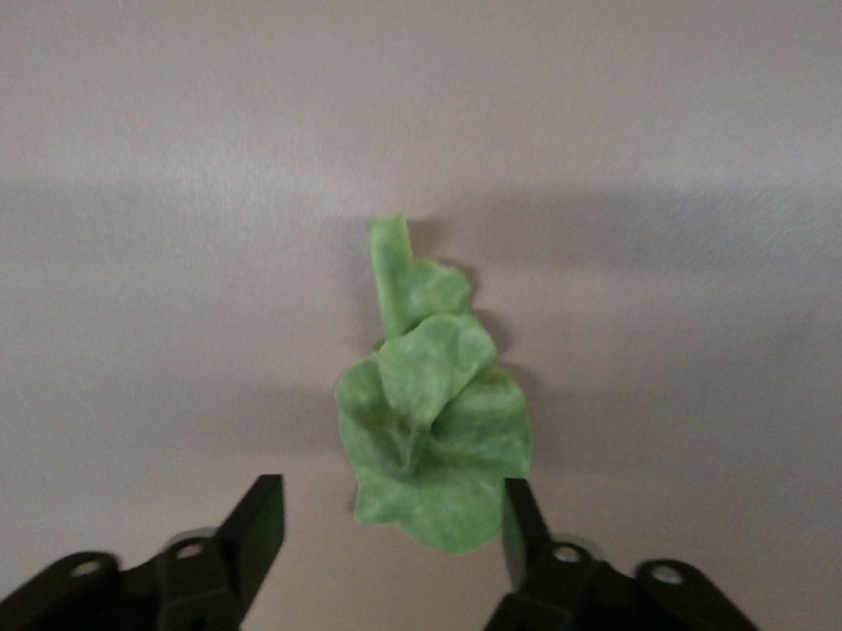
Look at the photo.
Operator: The green lettuce — how far ahead of the fingertips along the approach axis?
Robot: 48 mm
Operator: Gripper-frame vertical error to the green lettuce?
Robot: 17 mm up
Operator: How far do I need to slide sideways to line up with the green lettuce?
Robot: 14 mm right
